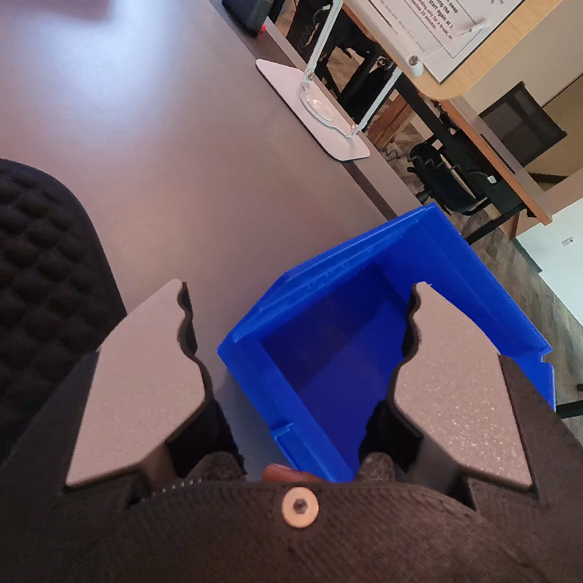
the spot at (x=250, y=451) camera range = 20.3 cm
true distance the spot at (x=274, y=430) to the spot at (x=553, y=140) = 249.7 cm
depth at the spot at (x=244, y=225) = 31.1 cm
the spot at (x=317, y=164) distance from viewpoint = 46.8 cm
depth margin the spot at (x=575, y=19) over the spot at (x=553, y=140) = 276.4 cm
the spot at (x=274, y=430) depth estimate = 18.3 cm
